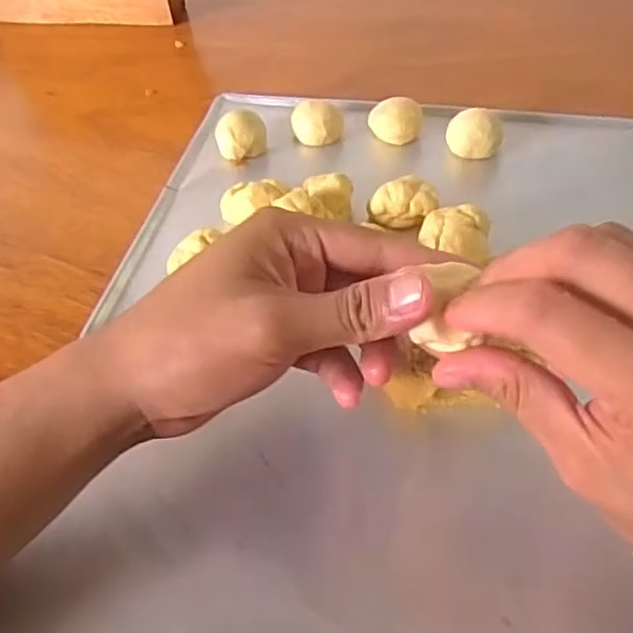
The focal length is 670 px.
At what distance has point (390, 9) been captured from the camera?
0.617m

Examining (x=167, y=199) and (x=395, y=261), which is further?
(x=167, y=199)

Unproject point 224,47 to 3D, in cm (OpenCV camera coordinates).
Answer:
(-8.4, -24.5, 59.5)

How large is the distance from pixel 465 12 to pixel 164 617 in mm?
555

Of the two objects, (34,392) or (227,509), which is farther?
(227,509)

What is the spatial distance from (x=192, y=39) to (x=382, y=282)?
0.466 m

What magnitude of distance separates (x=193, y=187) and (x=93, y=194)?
0.072 metres

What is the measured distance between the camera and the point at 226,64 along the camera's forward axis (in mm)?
575

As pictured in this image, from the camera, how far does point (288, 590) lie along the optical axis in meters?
0.287

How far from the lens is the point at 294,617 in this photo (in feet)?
0.915

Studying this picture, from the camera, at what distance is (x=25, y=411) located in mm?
250

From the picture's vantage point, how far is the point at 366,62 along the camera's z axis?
1.838 ft

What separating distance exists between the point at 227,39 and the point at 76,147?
18.9 cm

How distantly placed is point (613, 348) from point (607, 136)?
32.6 cm

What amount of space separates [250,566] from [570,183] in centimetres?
32.0

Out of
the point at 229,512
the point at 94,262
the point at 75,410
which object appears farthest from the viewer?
the point at 94,262

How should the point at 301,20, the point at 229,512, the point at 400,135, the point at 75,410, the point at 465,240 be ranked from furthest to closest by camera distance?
1. the point at 301,20
2. the point at 400,135
3. the point at 465,240
4. the point at 229,512
5. the point at 75,410

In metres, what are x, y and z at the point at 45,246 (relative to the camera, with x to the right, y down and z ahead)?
(-0.178, -0.046, 0.440)

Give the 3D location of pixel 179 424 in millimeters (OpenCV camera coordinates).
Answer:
(-57, 45, 283)

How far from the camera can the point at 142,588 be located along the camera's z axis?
28.7cm

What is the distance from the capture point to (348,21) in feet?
1.998

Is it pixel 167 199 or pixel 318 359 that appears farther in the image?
pixel 167 199

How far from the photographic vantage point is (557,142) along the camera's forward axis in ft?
1.541
